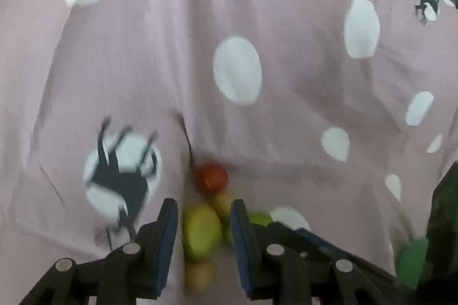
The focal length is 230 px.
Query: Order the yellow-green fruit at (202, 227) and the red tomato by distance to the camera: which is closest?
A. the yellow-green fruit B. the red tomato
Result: A
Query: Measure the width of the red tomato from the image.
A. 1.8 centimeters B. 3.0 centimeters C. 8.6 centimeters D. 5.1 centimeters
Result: B
